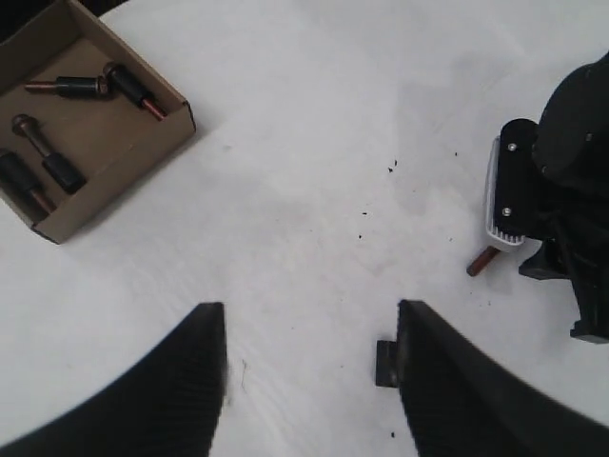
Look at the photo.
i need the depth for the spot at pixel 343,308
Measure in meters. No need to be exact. Its depth is about 0.38 m.
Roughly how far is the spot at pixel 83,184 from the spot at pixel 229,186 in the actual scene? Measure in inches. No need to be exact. Around 5 in.
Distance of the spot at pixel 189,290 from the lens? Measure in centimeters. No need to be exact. Looks like 38 cm.
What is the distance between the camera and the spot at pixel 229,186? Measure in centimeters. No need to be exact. Estimated at 41 cm.
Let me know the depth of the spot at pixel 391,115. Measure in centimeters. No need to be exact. 44 cm.
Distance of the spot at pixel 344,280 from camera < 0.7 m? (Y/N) Y
